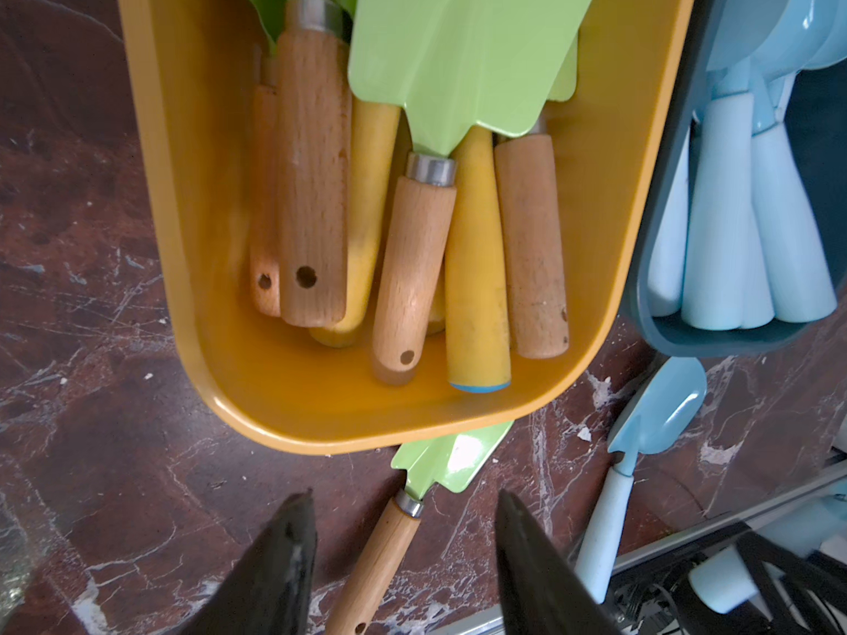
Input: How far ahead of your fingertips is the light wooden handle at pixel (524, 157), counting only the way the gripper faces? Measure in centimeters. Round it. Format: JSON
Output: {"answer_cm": 8}
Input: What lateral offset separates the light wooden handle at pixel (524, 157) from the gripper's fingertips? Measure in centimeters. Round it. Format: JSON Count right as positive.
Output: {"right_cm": 5}
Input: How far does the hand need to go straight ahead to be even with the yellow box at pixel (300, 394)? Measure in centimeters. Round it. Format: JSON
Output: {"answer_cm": 5}
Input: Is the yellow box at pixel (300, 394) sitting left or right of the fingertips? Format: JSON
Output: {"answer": "left"}
